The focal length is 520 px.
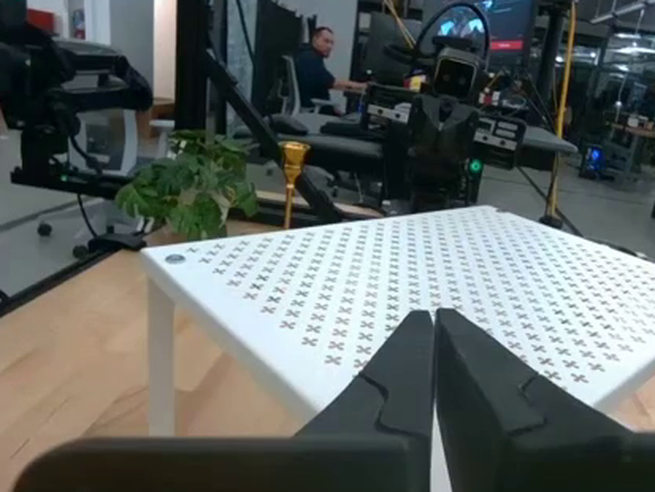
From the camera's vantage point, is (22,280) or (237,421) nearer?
(237,421)

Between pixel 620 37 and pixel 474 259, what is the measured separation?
5.884 metres

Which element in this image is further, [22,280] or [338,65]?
[338,65]

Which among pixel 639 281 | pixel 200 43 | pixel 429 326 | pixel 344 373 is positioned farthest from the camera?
pixel 200 43

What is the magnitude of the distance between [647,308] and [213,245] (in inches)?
10.04

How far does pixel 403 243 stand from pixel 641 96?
5786mm

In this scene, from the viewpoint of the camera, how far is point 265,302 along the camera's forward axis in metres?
0.243

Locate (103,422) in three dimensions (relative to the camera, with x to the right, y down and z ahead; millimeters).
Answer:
(-146, 117, 357)

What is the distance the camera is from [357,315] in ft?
0.788

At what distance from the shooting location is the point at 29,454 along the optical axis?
0.327 metres

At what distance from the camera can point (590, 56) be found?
5.148 meters

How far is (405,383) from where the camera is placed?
71mm

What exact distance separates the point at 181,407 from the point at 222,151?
15.36 inches

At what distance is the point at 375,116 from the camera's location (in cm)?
59.4

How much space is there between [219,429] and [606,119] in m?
5.901

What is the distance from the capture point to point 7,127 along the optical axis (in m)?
0.807

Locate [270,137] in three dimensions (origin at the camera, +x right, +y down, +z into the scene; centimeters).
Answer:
(-8.0, -15.6, 75.4)

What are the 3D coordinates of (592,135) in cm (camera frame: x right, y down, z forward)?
(289.9, -120.9, 533.7)

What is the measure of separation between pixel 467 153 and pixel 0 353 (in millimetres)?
456

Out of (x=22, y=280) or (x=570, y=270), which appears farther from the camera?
(x=22, y=280)

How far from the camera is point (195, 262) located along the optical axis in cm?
27.6

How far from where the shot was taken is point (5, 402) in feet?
1.211

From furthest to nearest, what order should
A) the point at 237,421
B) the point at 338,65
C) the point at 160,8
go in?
the point at 338,65 → the point at 160,8 → the point at 237,421
